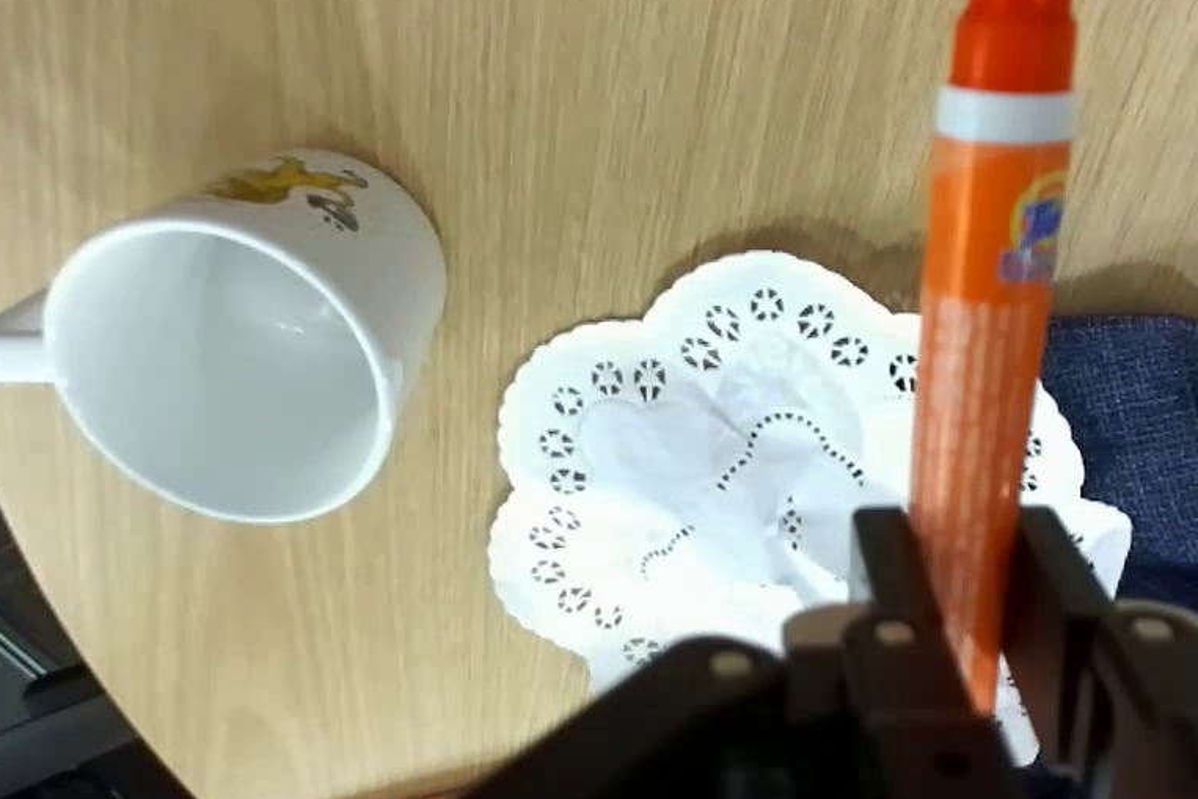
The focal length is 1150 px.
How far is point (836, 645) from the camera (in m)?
0.133
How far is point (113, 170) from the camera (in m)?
0.377
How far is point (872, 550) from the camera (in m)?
0.153
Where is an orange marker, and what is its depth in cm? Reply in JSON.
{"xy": [997, 258], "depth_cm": 14.7}
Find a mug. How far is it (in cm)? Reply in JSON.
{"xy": [241, 342], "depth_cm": 38.5}
